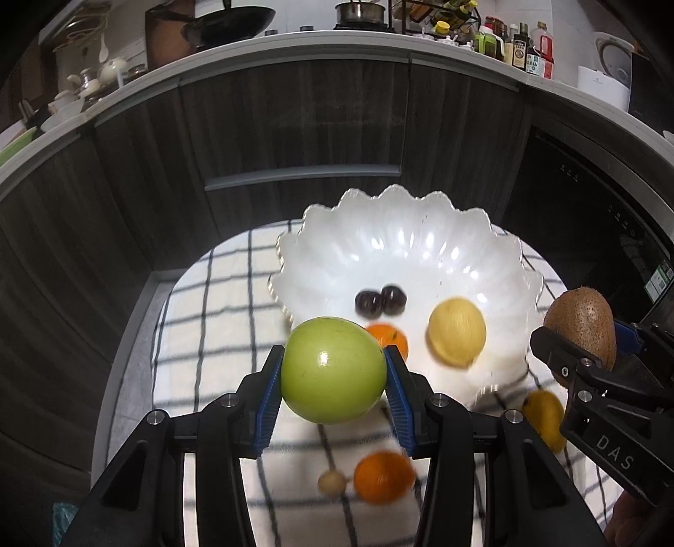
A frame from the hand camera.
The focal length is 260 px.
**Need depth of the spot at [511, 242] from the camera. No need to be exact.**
260 mm

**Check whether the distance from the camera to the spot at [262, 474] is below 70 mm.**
no

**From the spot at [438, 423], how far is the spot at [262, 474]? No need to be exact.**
182 mm

